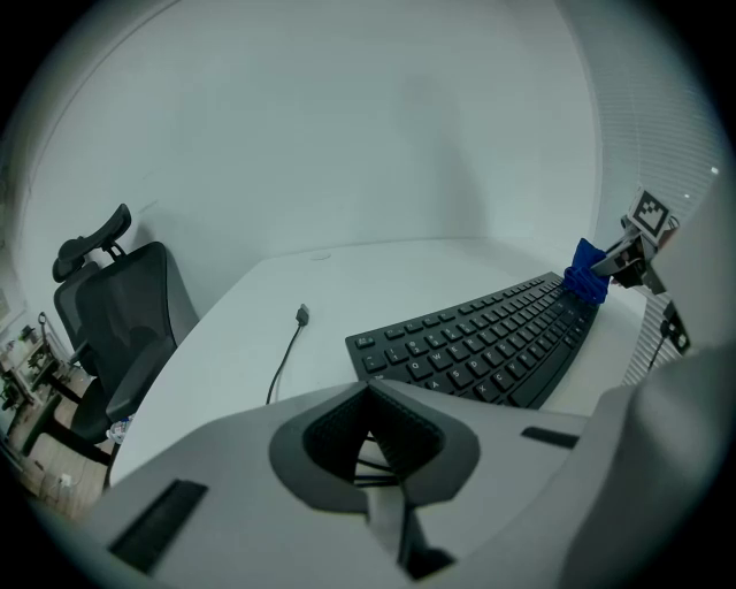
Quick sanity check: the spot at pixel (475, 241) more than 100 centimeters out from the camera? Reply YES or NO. NO
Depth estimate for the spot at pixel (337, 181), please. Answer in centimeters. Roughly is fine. 45 centimeters
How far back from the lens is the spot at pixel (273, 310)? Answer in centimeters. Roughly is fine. 25 centimeters
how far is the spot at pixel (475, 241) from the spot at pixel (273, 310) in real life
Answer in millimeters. 645 millimeters
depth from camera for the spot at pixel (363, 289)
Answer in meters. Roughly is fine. 0.28 meters
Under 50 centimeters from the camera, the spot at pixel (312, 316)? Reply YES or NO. YES
